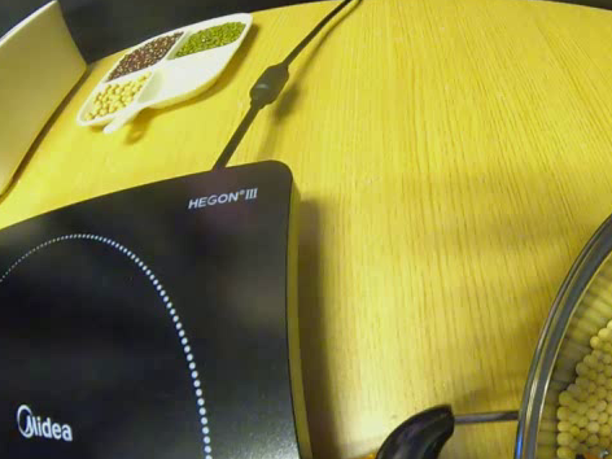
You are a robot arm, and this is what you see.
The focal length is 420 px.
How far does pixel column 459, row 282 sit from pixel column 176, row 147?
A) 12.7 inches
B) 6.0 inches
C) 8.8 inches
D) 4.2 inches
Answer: C
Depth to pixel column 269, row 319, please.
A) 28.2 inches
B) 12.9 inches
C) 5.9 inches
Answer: C
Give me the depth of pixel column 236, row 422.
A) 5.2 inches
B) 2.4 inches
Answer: A
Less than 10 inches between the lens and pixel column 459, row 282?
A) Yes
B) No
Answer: A
